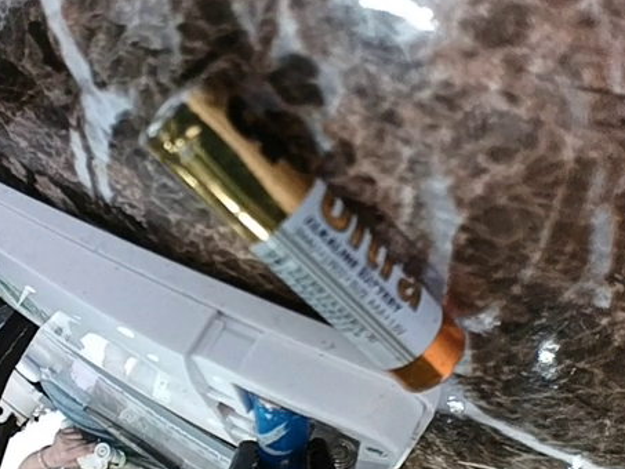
I'd like the distance from the camera to the point at (164, 355). I need it in cm.
=> 7
Between the point at (58, 191) and the remote control seen at (170, 315), what's the distance, in cm?
=> 4
From where the camera is, is the point at (58, 191) the more distant one compared to the point at (283, 380)?
=> Yes
Distance of the point at (349, 348) from the lens, in cm?
=> 7
